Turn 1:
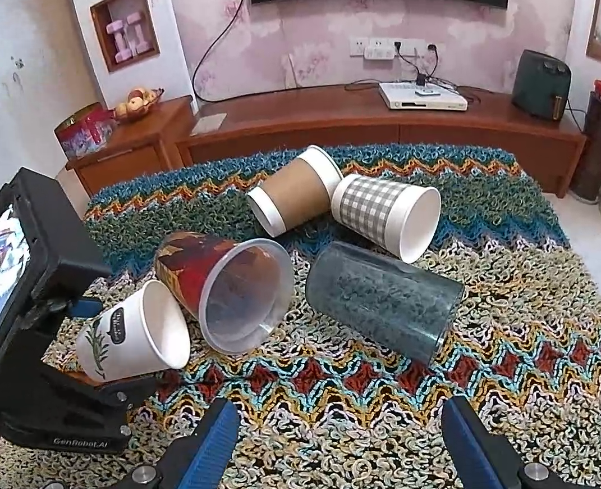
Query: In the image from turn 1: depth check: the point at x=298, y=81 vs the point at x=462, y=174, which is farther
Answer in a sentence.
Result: Of the pair the point at x=298, y=81 and the point at x=462, y=174, the one farther out is the point at x=298, y=81.
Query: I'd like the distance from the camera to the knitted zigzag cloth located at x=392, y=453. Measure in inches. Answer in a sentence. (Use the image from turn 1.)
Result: The distance from the camera to the knitted zigzag cloth located at x=392, y=453 is 7.7 in.
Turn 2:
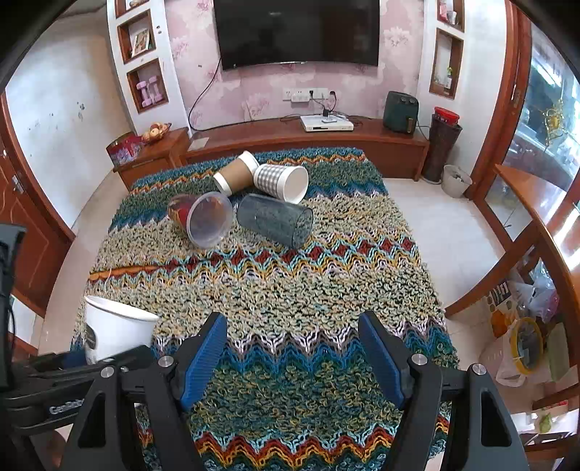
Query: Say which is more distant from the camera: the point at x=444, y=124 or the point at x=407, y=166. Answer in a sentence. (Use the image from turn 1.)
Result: Between the point at x=407, y=166 and the point at x=444, y=124, the one that lies farther from the camera is the point at x=444, y=124.
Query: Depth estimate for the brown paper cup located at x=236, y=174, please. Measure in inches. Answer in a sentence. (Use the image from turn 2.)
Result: The depth of the brown paper cup located at x=236, y=174 is 15.6 in.
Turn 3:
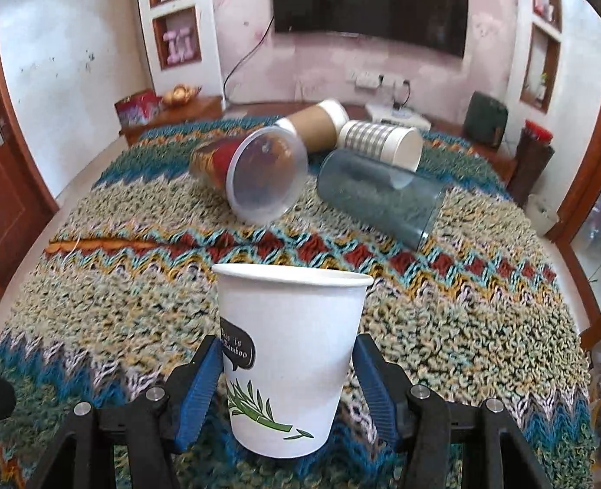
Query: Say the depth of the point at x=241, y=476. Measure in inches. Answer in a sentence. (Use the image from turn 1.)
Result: Relative to the camera, the point at x=241, y=476 sits at a depth of 7.9 in.
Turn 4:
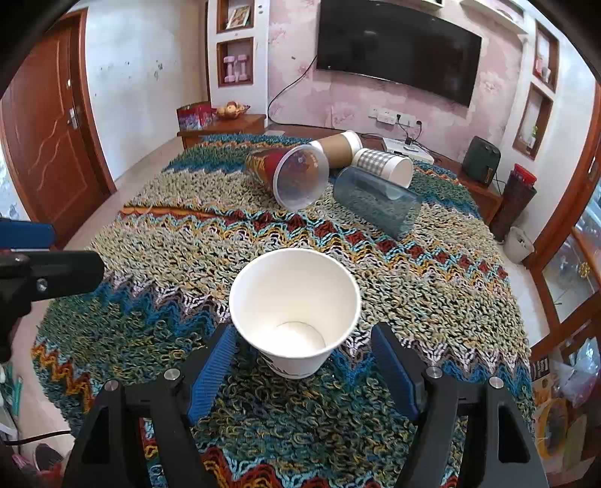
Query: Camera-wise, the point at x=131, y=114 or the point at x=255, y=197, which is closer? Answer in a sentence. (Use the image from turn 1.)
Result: Looking at the point at x=131, y=114 and the point at x=255, y=197, what sits nearer the lens is the point at x=255, y=197.
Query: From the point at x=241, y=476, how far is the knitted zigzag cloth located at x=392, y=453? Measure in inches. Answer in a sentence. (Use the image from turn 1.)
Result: The knitted zigzag cloth located at x=392, y=453 lies at a distance from the point at x=241, y=476 of about 4.3 in.
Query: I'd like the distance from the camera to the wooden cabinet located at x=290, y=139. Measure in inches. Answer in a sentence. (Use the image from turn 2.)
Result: The distance between the camera and the wooden cabinet located at x=290, y=139 comes out to 48.4 in.
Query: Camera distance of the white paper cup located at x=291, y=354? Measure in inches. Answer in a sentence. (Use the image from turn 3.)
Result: The range from the camera to the white paper cup located at x=291, y=354 is 3.5 in.
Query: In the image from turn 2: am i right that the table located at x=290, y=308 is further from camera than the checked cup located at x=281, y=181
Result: no
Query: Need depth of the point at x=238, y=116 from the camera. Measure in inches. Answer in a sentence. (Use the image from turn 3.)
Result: The scene depth at the point at x=238, y=116 is 52.1 in.
